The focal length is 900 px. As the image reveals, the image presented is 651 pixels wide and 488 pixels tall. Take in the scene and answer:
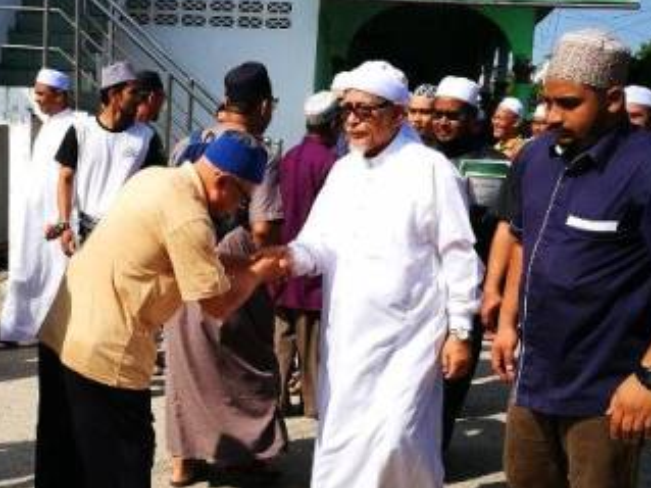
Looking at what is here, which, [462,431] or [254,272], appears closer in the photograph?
[254,272]

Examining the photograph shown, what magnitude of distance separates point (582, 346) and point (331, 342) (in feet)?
3.26

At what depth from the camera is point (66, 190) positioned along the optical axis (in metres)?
5.30

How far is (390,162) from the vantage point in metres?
3.38

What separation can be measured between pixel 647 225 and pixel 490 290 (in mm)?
921

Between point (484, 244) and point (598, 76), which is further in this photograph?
point (484, 244)

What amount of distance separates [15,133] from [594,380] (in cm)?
690

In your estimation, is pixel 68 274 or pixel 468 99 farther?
pixel 468 99

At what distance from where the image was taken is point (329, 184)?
11.8 feet

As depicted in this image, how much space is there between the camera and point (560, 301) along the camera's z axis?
2.77 metres

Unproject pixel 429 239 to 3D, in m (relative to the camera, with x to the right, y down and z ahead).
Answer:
(0.38, -0.01, 3.39)

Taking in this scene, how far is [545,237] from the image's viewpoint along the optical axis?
2827 mm

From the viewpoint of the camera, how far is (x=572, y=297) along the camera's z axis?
9.02 ft

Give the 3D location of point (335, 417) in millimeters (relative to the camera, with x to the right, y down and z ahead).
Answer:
(38, 652, 3353)

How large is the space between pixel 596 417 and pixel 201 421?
1955 millimetres

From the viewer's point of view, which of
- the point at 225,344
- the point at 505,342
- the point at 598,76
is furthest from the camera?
the point at 225,344

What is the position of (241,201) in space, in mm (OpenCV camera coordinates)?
(-284, -143, 3031)

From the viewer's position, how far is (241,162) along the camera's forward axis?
113 inches

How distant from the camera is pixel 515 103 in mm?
6217

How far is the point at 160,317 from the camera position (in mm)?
3031

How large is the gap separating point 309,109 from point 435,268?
5.35 ft

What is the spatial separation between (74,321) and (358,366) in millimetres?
1049

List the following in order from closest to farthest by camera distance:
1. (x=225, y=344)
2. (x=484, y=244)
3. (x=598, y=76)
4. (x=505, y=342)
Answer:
(x=598, y=76) < (x=505, y=342) < (x=225, y=344) < (x=484, y=244)
